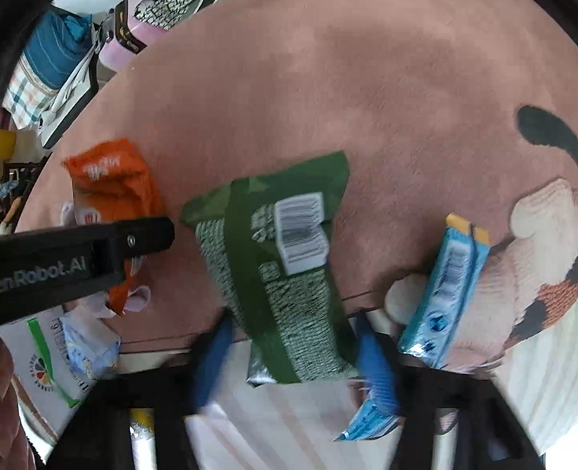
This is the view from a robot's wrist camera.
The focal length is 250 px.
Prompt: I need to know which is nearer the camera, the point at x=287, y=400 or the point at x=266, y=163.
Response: The point at x=266, y=163.

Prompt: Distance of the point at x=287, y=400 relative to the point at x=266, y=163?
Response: 178 mm.

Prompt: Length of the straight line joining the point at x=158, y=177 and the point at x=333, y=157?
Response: 123 mm.

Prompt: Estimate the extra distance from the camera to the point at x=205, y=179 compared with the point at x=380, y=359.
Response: 72 mm.

